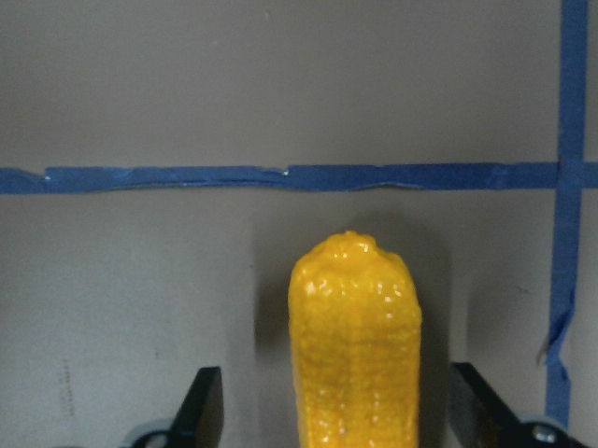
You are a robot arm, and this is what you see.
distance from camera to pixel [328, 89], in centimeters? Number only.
15.6
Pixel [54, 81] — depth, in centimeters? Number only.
15.5
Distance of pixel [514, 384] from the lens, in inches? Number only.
6.7
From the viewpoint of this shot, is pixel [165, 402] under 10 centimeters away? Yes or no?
no
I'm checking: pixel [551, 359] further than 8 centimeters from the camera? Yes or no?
yes
